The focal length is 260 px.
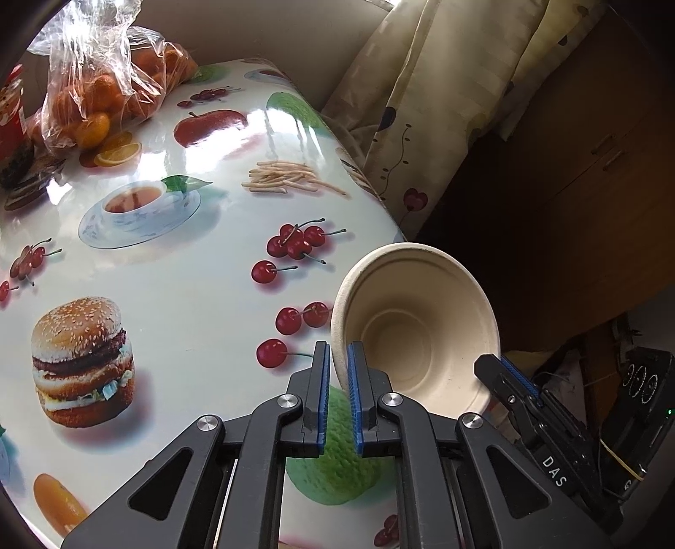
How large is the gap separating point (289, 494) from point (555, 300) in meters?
0.825

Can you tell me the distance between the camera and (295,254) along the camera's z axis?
7.64 inches

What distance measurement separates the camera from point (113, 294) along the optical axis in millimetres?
125

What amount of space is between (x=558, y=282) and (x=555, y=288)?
2.0 cm

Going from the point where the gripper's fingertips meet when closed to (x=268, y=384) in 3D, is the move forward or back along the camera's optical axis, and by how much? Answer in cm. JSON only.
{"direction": "forward", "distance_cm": 1.9}

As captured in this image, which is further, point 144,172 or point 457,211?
point 457,211

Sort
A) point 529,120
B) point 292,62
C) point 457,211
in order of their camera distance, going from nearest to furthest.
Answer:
1. point 292,62
2. point 529,120
3. point 457,211

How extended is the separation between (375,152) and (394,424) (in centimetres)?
38.1

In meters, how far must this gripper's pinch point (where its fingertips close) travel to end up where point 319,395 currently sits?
0.048

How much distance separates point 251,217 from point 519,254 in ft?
2.523

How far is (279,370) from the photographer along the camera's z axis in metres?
0.156

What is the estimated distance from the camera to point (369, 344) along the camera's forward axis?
183mm

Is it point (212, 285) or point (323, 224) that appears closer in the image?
point (212, 285)

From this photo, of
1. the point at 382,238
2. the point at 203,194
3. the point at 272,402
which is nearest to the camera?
the point at 272,402

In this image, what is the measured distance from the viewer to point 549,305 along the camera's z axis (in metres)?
0.590

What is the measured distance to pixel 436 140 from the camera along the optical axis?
1.090ft

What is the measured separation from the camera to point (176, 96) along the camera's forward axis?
222mm

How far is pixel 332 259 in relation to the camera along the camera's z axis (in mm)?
203

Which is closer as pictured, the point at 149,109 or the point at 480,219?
the point at 149,109

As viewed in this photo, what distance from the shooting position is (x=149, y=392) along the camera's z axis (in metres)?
0.115

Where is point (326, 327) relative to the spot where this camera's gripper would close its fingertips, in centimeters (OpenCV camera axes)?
(-0.6, -0.4, 5.0)

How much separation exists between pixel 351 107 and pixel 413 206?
0.907 ft

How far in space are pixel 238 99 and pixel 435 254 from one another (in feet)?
0.969

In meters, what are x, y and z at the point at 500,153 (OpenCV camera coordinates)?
(0.500, -0.392, 0.596)

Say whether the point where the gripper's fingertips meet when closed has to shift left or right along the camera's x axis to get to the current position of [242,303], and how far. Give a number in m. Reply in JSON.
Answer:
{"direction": "left", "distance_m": 0.061}

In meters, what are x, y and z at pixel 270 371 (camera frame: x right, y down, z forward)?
(-0.041, 0.056, 0.153)

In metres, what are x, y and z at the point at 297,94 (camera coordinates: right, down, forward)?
(-0.055, -0.270, 0.297)
